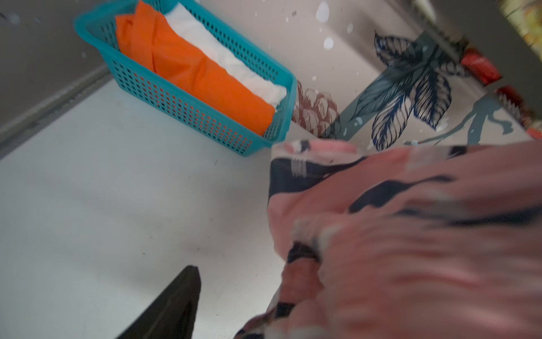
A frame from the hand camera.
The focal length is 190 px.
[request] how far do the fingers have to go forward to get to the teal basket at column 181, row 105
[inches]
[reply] Around 11.1 inches to go.
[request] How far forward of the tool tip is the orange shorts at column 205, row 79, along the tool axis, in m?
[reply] Roughly 0.332 meters ahead of the tips.
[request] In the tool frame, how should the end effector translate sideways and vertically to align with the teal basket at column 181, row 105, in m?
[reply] Go 0.152 meters left and 0.026 meters up.
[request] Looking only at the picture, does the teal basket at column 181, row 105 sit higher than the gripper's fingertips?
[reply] Yes.
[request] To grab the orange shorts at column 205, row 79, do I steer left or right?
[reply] Looks like left.
